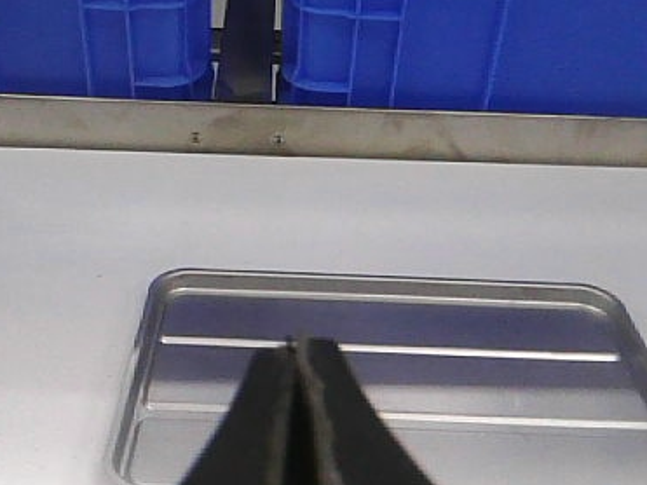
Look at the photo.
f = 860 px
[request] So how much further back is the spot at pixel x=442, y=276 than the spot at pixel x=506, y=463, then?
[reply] 114 millimeters.
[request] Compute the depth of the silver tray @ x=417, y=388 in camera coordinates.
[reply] 392 millimeters.
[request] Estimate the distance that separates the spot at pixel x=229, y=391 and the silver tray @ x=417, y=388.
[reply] 84 millimeters.
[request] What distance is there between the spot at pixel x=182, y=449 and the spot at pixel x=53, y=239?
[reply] 179 millimeters.
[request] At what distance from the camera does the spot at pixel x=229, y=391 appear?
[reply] 381 millimeters.
